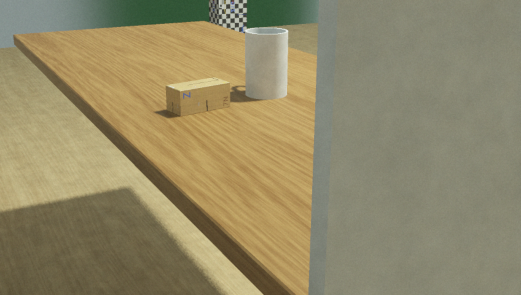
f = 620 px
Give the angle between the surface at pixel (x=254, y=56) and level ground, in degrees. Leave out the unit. 90
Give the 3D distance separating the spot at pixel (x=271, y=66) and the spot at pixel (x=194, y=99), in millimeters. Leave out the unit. 156
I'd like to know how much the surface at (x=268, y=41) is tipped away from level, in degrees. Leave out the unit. 90
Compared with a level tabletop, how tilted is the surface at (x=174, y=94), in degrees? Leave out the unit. 90
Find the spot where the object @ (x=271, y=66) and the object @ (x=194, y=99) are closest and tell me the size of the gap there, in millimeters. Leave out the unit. 63
